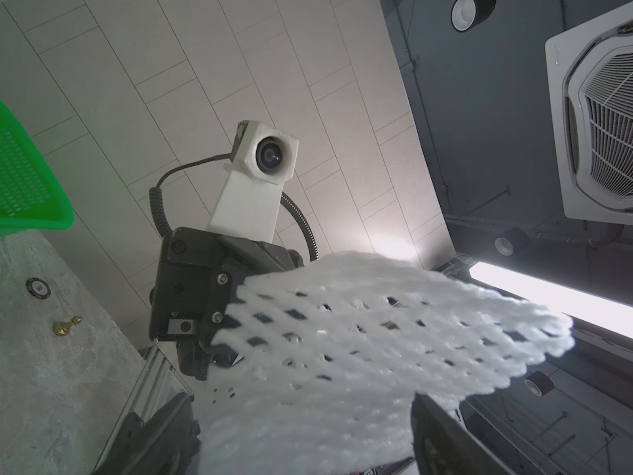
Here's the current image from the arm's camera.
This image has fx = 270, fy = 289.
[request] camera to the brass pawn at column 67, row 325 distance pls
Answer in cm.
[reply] Roughly 42.2 cm.
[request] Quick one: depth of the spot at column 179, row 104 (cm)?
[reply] Close to 58.9 cm.
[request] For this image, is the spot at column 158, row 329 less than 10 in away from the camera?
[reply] yes
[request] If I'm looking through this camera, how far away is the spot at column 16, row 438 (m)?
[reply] That's 0.292 m.
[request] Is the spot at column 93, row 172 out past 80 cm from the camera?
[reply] no
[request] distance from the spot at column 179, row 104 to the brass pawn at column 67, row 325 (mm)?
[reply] My estimate is 463 mm.
